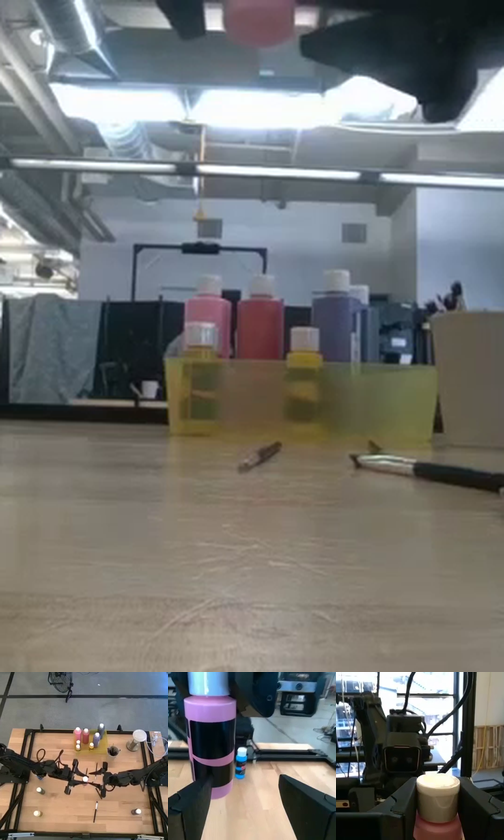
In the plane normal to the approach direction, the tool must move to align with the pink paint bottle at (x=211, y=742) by 2.4 cm to the left and 3.0 cm up.
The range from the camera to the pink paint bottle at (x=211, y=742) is 9.3 cm.
